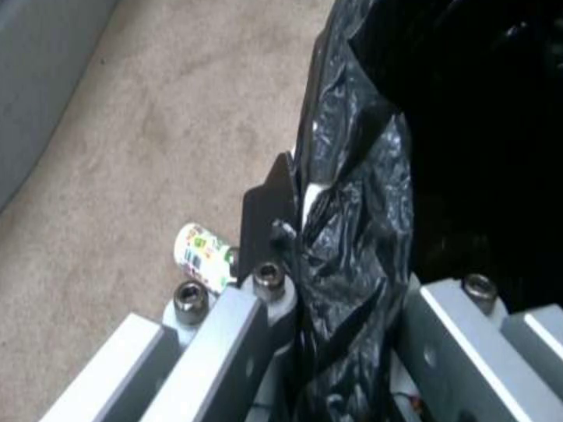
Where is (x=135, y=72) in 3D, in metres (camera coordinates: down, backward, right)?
(-0.215, -0.752, -0.300)

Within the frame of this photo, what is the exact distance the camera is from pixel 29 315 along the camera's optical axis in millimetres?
495

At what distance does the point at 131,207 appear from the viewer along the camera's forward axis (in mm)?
575

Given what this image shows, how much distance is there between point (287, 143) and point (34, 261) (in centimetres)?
40.7

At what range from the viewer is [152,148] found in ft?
2.08

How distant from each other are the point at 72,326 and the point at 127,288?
0.253 feet

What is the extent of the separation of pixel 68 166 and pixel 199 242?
33.0 cm

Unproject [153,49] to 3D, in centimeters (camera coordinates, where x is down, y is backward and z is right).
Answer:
(-26.0, -78.5, -27.6)

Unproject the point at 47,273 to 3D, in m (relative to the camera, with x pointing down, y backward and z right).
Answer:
(0.068, -0.527, -0.339)

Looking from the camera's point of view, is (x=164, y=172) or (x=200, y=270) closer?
(x=200, y=270)

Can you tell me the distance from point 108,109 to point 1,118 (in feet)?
0.60

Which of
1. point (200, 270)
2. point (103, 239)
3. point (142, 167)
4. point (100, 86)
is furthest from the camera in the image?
point (100, 86)

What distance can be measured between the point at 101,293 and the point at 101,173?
0.18 meters

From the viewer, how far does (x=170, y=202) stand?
57.4 centimetres

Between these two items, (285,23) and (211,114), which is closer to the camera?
(211,114)

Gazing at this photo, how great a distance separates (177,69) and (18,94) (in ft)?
0.92

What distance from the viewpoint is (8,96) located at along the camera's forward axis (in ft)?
1.85

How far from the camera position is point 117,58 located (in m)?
0.78

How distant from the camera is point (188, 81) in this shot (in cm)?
72.1

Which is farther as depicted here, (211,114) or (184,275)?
(211,114)

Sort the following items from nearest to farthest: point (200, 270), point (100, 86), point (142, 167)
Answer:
1. point (200, 270)
2. point (142, 167)
3. point (100, 86)

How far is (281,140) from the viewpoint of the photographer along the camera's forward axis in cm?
61.7

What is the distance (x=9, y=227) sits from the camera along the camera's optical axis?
574 mm
